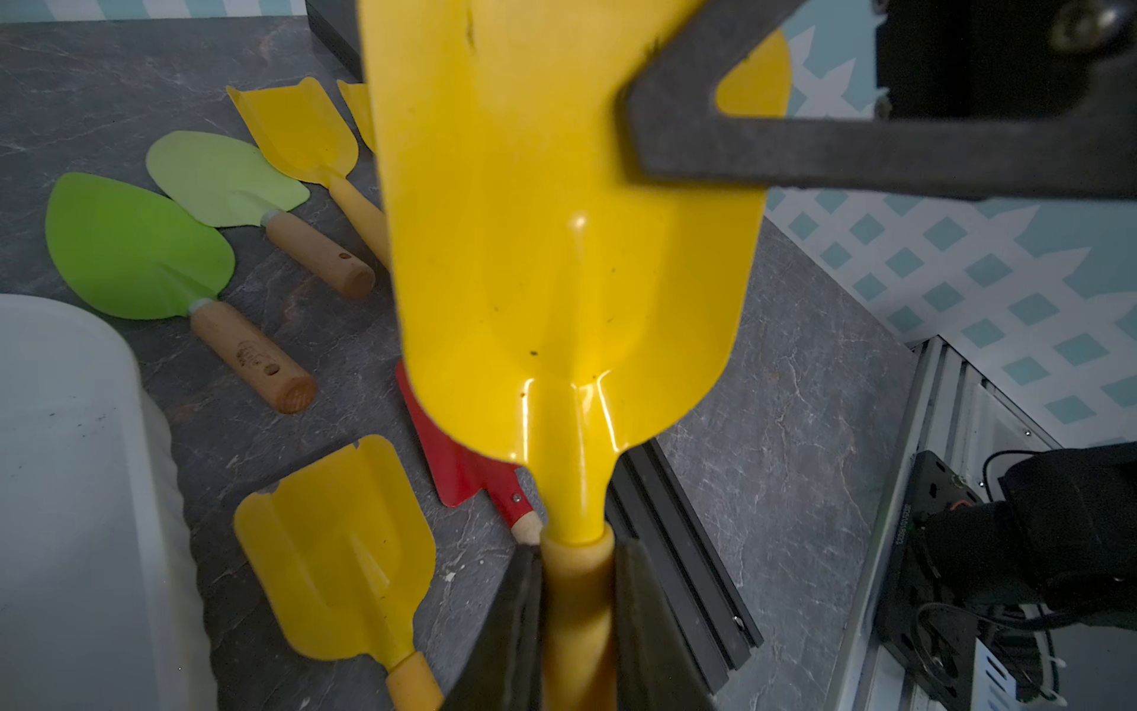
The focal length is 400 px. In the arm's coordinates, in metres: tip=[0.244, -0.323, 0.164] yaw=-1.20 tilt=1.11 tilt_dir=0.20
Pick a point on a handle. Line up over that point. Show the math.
Handle: pixel (254, 356)
Spot straight below the gripper: (574, 568)
Gap right in the picture ≈ -0.136 m
Gap up in the picture ≈ 0.101 m
Picture right, in the arm's axes = (cos(yaw), sin(yaw)) = (cos(-1.20), sin(-1.20)) = (0.362, -0.932)
Picture up, in the arm's axes = (-sin(yaw), cos(yaw)) = (0.932, 0.362)
Move = gap right × picture right + gap up × picture up = -0.136 × (0.362, -0.932) + 0.101 × (0.932, 0.362) = (0.045, 0.163) m
Goal = tip + move = (0.244, -0.323) + (0.045, 0.163) = (0.289, -0.160) m
Length of the move = √(0.045² + 0.163²) = 0.169 m
Lined up to begin with (within 0.02 m)? 0.169 ≥ 0.02, so no
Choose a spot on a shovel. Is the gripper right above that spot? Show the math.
Shovel: pixel (333, 531)
Spot straight below the gripper: (574, 568)
Gap right in the picture ≈ -0.079 m
Gap up in the picture ≈ 0.029 m
Picture right, in the arm's axes = (cos(yaw), sin(yaw)) = (cos(-1.20), sin(-1.20)) = (0.362, -0.932)
Picture up, in the arm's axes = (-sin(yaw), cos(yaw)) = (0.932, 0.362)
Move = gap right × picture right + gap up × picture up = -0.079 × (0.362, -0.932) + 0.029 × (0.932, 0.362) = (-0.002, 0.084) m
Goal = tip + move = (0.244, -0.323) + (-0.002, 0.084) = (0.242, -0.239) m
Length of the move = √((-0.002)² + 0.084²) = 0.084 m
Lined up (within 0.02 m)? 0.084 ≥ 0.02, so no
